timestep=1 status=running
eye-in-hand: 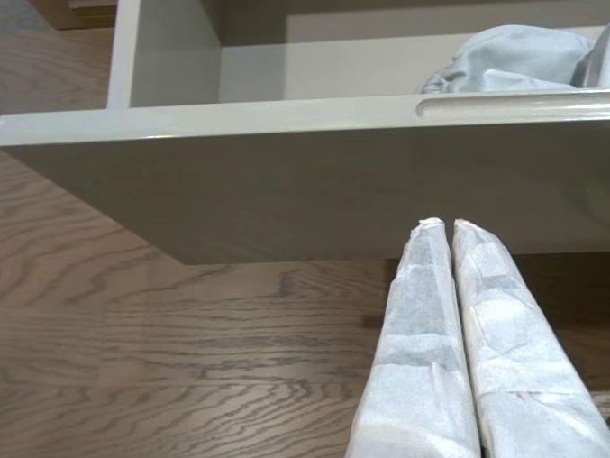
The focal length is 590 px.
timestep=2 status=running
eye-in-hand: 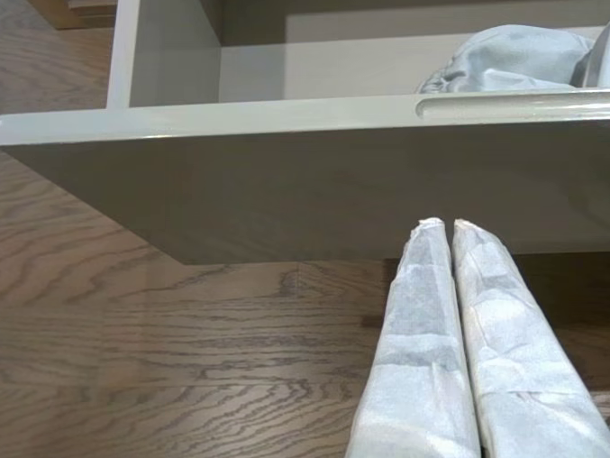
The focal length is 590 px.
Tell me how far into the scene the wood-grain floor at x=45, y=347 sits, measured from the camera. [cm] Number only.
95.9
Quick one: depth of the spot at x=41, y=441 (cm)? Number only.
91.2
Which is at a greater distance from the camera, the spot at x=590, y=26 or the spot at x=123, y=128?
spot at x=590, y=26
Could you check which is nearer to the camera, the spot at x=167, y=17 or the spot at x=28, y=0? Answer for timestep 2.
spot at x=167, y=17
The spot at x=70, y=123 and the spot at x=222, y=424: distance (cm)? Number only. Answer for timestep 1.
63.6
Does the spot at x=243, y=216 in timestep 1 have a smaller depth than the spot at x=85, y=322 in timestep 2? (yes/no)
Yes
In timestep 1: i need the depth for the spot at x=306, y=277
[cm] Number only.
91.2
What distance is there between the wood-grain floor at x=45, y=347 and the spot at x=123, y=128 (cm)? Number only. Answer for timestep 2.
74.5
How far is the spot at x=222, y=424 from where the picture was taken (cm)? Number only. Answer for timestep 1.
86.4
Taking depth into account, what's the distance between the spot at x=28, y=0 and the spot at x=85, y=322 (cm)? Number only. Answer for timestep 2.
57.8
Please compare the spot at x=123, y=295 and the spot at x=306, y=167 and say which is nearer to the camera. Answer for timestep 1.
spot at x=306, y=167
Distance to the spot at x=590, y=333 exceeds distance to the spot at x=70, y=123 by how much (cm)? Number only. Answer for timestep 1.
47.6
